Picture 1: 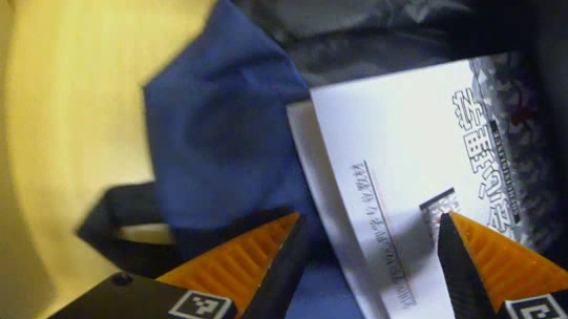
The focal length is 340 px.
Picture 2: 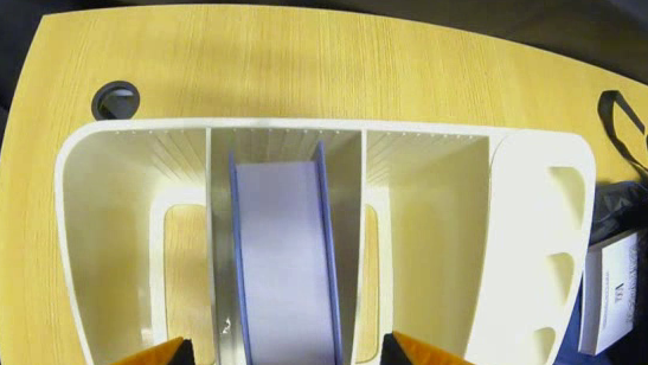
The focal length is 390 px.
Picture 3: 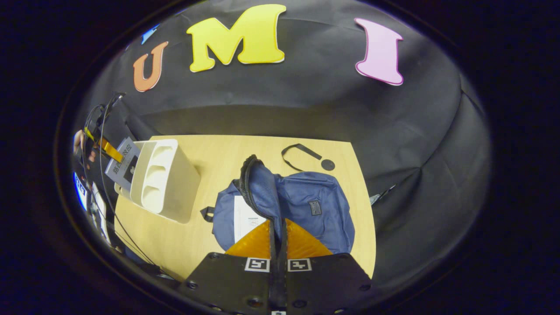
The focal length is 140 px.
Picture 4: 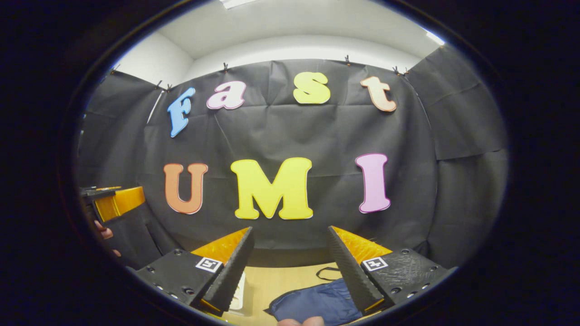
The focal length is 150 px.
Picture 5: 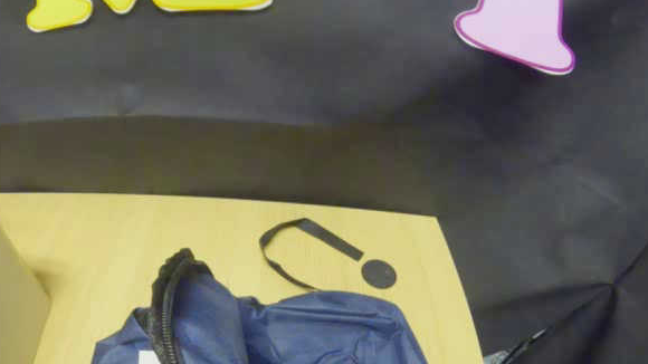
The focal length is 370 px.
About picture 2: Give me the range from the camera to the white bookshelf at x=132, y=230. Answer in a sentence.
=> The depth is 0.296 m.
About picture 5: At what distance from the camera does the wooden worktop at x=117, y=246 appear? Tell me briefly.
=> 0.501 m, roughly.
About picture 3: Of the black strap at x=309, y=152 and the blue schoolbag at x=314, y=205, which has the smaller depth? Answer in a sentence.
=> That would be the blue schoolbag.
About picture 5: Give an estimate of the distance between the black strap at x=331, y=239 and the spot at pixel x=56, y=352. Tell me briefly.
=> Just about 0.452 m.
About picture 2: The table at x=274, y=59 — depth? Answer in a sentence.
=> I'd say 0.411 m.
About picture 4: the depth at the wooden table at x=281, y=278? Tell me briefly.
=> Maybe 0.583 m.
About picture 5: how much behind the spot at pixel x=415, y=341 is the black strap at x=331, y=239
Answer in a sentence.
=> The gap is 0.195 m.
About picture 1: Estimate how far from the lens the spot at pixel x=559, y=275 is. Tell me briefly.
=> Somewhere near 0.077 m.
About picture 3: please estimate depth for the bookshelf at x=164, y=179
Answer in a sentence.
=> I'd estimate 0.274 m.
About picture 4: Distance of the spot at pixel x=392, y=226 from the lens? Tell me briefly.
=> Estimated at 0.586 m.
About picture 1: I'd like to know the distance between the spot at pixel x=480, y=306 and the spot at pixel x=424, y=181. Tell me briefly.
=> Around 0.082 m, point to point.
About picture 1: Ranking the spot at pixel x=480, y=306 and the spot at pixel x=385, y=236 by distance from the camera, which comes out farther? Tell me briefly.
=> Farther: the spot at pixel x=385, y=236
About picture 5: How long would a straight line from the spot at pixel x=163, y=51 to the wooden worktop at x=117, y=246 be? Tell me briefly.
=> approx 0.342 m
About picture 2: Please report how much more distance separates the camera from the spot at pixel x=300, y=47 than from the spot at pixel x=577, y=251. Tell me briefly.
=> 0.187 m behind.
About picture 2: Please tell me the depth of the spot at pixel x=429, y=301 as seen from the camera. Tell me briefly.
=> Around 0.301 m.
